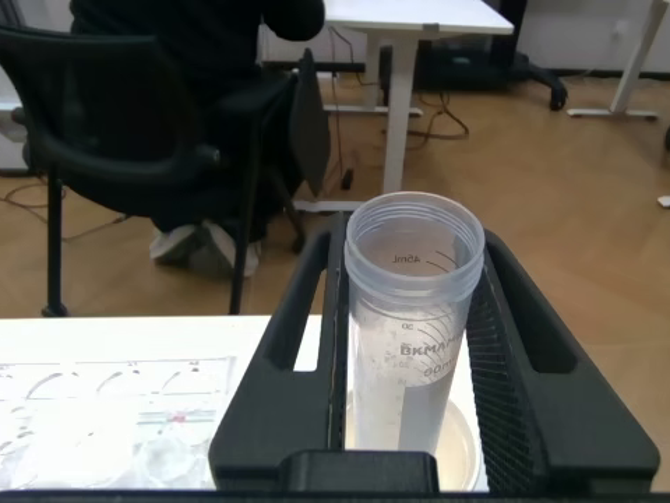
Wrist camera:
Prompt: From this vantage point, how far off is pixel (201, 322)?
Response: Pixel (201, 322) sits about 0.40 m away.

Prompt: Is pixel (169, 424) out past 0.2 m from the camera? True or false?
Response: true

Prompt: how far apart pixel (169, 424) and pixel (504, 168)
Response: ~2.07 m

